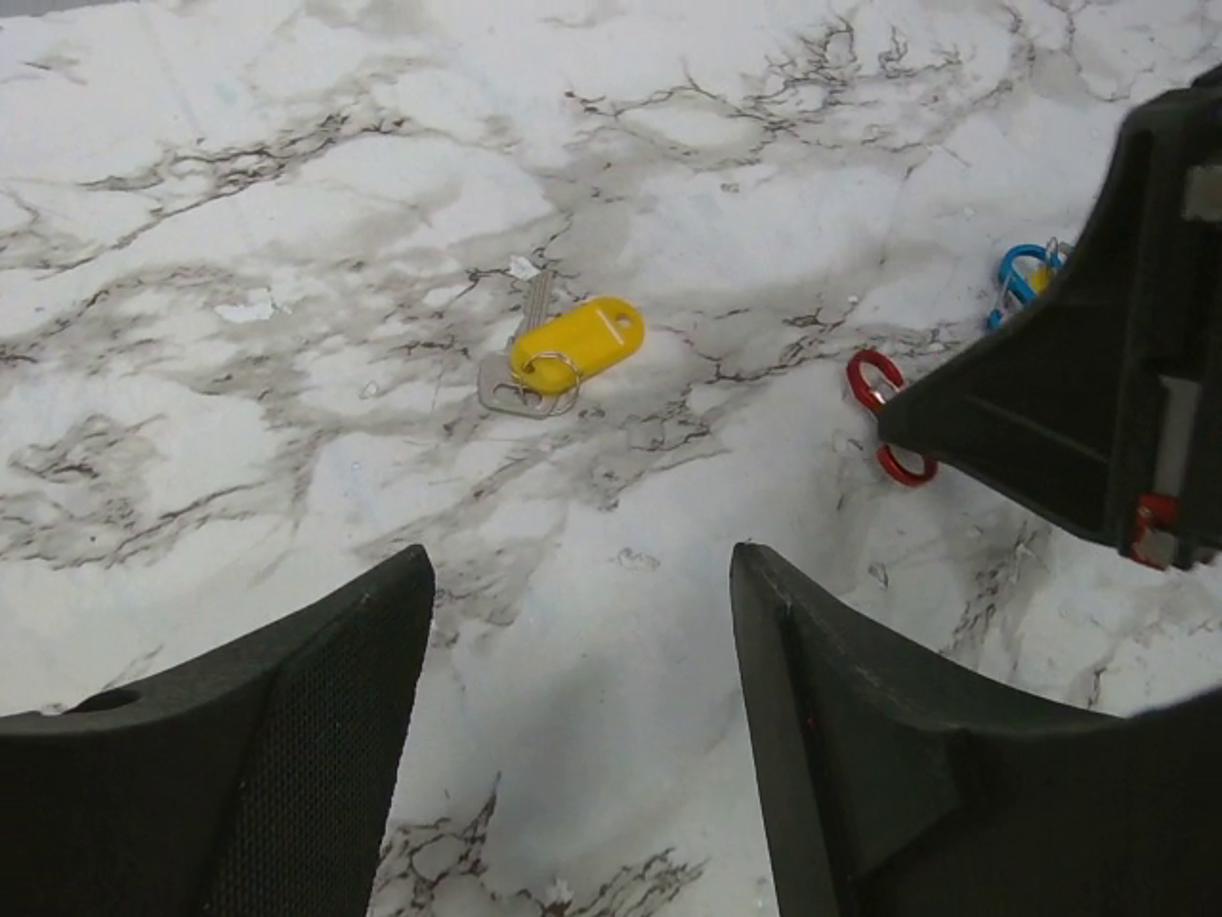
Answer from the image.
(1) Toward the yellow tag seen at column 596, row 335: must the red clip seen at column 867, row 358 shift left or right in the frame?
Solution: left
(2) Is the yellow tag too wide for gripper fingers that max out at 4 cm?
Solution: No
